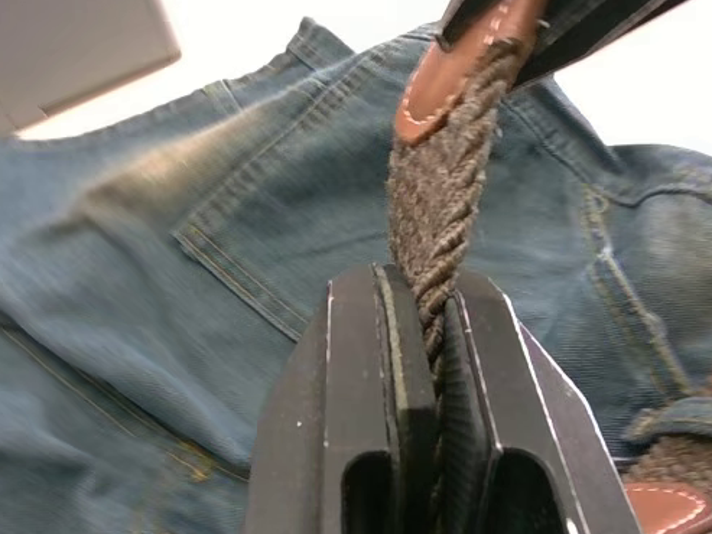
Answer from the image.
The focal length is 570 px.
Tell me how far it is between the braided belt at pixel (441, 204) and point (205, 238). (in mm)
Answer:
200
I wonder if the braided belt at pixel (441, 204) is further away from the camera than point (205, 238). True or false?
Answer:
false
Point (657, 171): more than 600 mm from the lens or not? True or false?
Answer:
false
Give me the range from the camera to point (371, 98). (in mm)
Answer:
276
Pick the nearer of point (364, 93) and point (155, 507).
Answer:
point (155, 507)
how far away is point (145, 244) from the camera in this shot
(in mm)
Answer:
261
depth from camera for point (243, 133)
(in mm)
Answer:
281
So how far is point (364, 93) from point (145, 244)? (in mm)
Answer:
125
